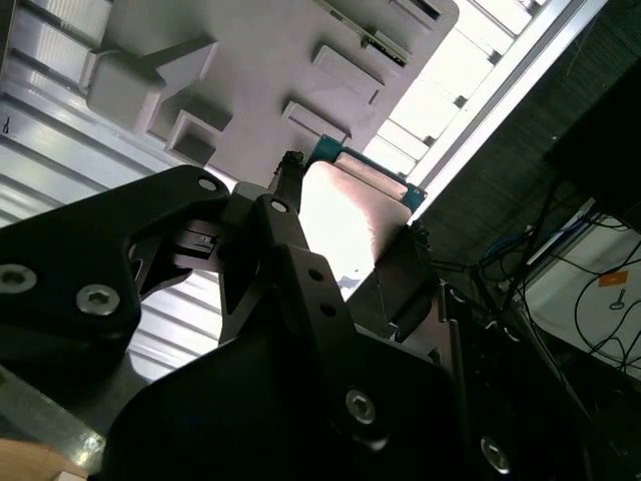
distance between the cpu located at x=351, y=214 and the point at x=226, y=95 ... 22.2cm
the cpu located at x=351, y=214 camera depth ... 14.3cm
lens-to-point at x=199, y=301 distance ... 44.3cm
the point at x=549, y=190 depth (from camera) ... 127.8cm
closer one (the point at x=114, y=116, the point at x=226, y=95) ... the point at x=114, y=116
the point at x=47, y=127 depth estimate ... 34.1cm
closer to camera (the point at x=233, y=308 vs the point at x=572, y=277) ... the point at x=233, y=308
true distance the point at x=114, y=116 to the point at x=199, y=301 ... 28.6cm
